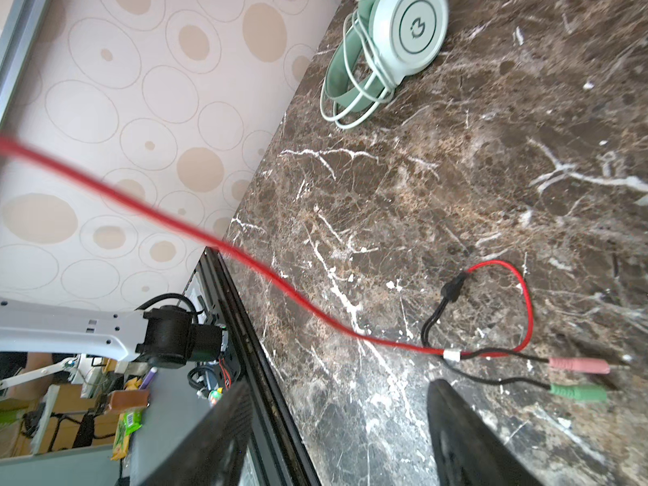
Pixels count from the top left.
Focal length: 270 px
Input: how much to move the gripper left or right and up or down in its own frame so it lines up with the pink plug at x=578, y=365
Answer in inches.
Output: It's 6.8in to the right and 3.0in down.
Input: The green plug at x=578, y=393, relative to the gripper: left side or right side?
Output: right
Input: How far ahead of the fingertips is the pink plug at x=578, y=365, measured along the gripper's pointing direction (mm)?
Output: 73mm in the pointing direction.
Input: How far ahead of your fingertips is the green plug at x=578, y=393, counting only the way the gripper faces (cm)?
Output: Roughly 6.2cm ahead of the tips.
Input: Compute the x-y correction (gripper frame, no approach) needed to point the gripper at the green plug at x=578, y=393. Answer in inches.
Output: You'd move 6.7in to the right and 3.5in down.
